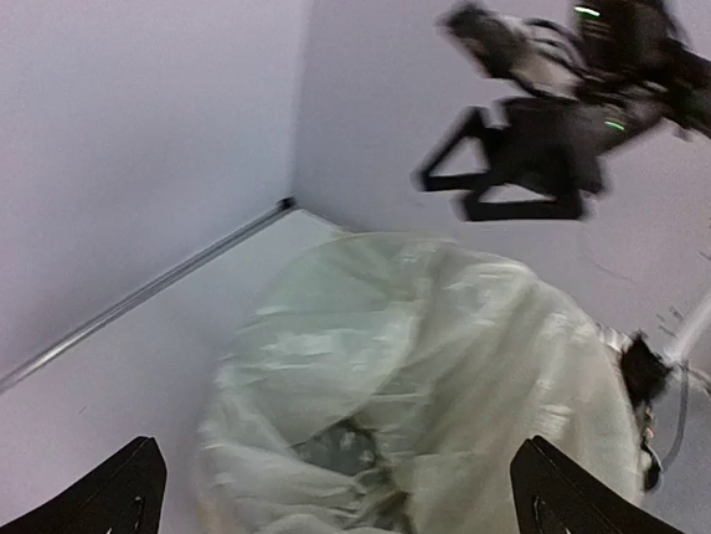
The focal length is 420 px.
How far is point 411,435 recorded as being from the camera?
0.327 meters

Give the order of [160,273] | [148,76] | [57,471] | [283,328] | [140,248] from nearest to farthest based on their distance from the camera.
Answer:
1. [283,328]
2. [57,471]
3. [148,76]
4. [140,248]
5. [160,273]

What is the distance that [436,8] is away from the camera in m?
0.616

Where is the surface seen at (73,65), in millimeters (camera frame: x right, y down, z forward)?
(-343, -243, 394)

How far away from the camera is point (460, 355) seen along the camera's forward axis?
0.317 m

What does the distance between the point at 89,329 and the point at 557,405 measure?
640 mm

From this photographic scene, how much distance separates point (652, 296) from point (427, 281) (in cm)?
58.8

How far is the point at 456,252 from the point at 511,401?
0.409ft

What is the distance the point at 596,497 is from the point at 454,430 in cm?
25.6

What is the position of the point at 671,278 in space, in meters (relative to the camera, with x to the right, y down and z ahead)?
(0.569, 0.027, 0.614)

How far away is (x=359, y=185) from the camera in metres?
0.874

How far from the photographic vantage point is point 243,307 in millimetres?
678

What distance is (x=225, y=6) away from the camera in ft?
1.811

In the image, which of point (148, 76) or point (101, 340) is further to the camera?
point (101, 340)

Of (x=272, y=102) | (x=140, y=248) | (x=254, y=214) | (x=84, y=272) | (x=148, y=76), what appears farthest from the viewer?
(x=254, y=214)

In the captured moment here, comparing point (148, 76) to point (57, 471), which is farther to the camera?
point (148, 76)

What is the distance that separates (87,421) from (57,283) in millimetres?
210

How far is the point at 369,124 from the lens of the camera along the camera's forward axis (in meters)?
0.793

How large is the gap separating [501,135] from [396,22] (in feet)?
1.608

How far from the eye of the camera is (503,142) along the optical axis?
304 millimetres

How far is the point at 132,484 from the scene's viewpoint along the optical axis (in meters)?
0.076

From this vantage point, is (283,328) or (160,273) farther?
(160,273)

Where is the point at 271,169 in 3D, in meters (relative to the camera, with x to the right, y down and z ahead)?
(-0.181, -0.208, 0.878)
